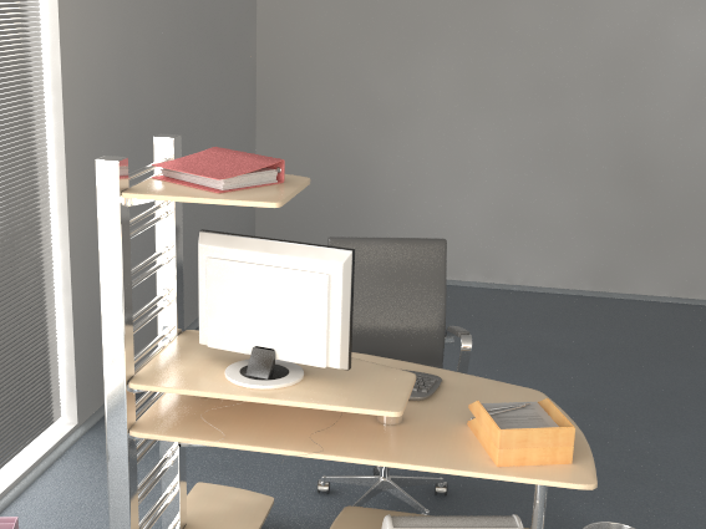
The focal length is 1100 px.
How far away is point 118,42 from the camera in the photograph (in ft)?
17.2

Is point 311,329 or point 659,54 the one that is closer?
point 311,329

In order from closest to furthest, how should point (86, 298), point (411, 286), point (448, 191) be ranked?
point (411, 286) < point (86, 298) < point (448, 191)

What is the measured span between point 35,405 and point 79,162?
3.59 ft

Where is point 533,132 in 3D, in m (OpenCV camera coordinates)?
(1.18, -0.87, 7.42)

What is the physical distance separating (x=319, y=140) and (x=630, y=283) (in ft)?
7.62

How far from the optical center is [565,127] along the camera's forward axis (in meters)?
7.37

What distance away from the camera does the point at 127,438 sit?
3342mm

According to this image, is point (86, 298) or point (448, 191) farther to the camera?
point (448, 191)

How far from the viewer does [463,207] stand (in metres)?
7.63

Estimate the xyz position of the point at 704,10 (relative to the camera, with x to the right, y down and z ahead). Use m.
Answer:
(2.16, -1.56, 7.05)

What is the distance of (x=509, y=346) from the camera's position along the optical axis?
6.50 m

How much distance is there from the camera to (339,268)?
3236mm

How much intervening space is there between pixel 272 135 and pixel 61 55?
318cm

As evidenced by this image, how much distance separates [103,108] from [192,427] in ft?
7.32

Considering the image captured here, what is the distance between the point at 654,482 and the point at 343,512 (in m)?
1.65

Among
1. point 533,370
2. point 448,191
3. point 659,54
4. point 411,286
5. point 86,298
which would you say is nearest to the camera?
point 411,286

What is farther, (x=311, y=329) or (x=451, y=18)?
(x=451, y=18)

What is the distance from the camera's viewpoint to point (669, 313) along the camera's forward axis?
7264 mm

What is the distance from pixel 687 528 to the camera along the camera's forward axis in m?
4.42

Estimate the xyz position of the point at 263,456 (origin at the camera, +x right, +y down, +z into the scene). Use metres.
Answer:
(-0.40, 0.86, 4.91)

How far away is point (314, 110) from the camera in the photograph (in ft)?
25.1

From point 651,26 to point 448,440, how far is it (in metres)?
4.55
